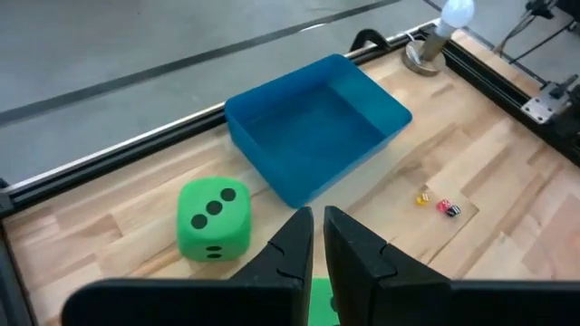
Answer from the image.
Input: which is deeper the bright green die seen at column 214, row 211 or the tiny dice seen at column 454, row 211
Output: The tiny dice is further away.
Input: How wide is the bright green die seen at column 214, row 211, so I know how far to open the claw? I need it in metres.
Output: I'd say 0.077 metres.
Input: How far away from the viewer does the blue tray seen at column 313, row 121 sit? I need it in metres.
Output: Estimated at 0.517 metres.
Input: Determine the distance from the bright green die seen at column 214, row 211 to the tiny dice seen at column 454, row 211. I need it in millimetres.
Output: I get 370 millimetres.
